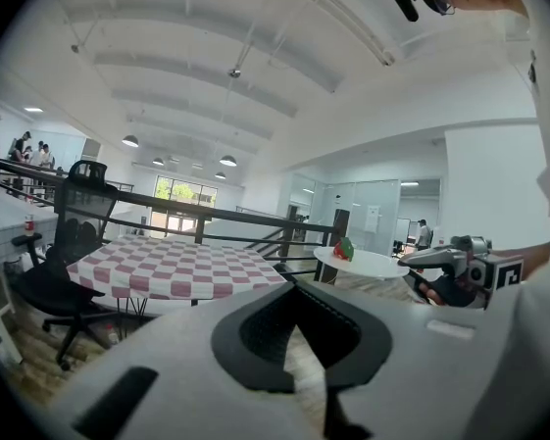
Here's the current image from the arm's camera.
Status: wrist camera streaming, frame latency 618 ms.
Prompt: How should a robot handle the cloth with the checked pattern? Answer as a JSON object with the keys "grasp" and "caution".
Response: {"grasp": "pinch a loose edge or corner and lift slowly", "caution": "avoid dragging the table or snagging the fabric"}

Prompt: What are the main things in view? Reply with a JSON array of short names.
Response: ["checkered tablecloth", "black office chair", "round white table", "railing", "hanging lamps", "windows", "people in the background", "gripper jaws"]

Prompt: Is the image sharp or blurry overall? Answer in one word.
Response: Blurry

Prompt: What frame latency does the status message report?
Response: 618 ms

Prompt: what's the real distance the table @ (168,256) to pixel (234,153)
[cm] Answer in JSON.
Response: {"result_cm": 658}

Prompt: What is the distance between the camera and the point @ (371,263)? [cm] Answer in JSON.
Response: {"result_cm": 23}

